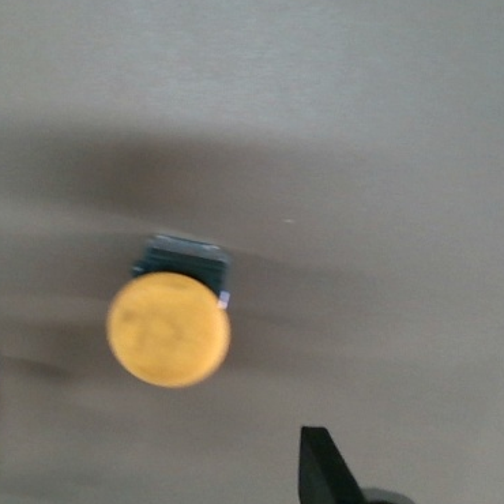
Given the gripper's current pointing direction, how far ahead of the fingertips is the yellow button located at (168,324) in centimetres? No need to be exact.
1 cm
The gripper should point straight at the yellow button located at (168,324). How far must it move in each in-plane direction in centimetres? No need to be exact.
Right by 1 cm / up by 3 cm
